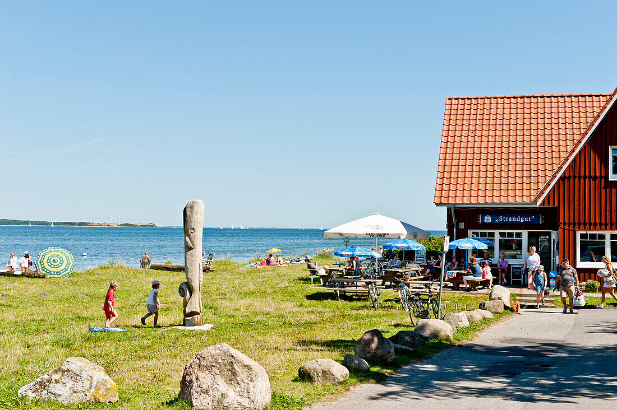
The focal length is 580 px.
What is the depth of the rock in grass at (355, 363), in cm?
914.8
